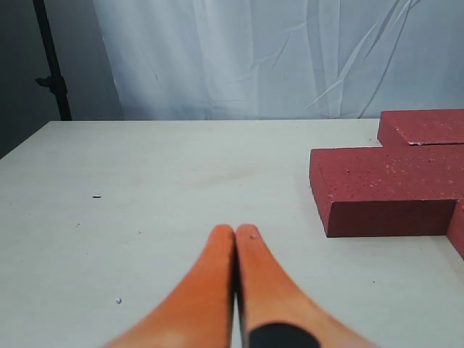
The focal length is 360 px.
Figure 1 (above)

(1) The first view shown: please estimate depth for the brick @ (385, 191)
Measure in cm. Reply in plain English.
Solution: The camera is 38.2 centimeters from the brick @ (385, 191).
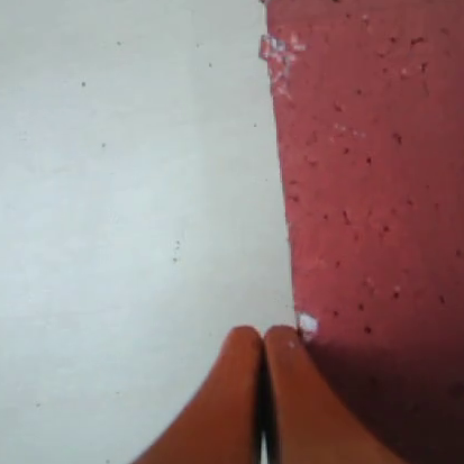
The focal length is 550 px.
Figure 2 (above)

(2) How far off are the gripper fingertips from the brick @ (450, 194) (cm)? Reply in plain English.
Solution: Something like 5.4 centimeters.
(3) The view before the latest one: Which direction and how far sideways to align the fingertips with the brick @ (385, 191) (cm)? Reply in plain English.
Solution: Probably 16.2 centimeters right.
